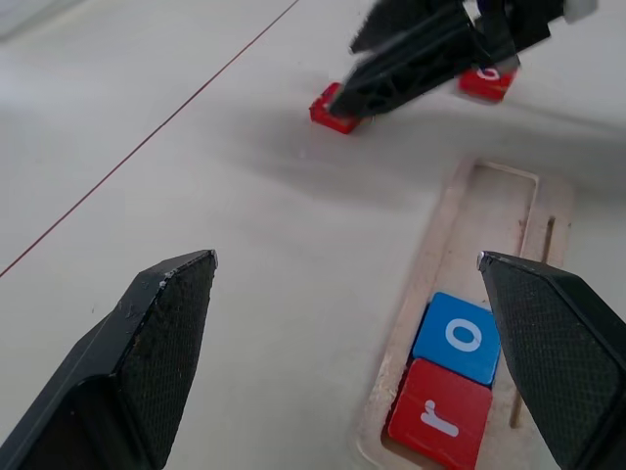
Input: Camera-wise, the spot at pixel 307,86 or the spot at pixel 527,267, which is closer?
Output: the spot at pixel 527,267
Input: quick check: the spot at pixel 343,346 or the spot at pixel 185,294 closer to cam?
Output: the spot at pixel 185,294
Input: What depth would a depth sensor at the camera report for the spot at pixel 184,112? [metres]
Output: 0.264 m
Input: how far away is the spot at pixel 242,171 from the camera in this shot
[metres]
Output: 0.230 m
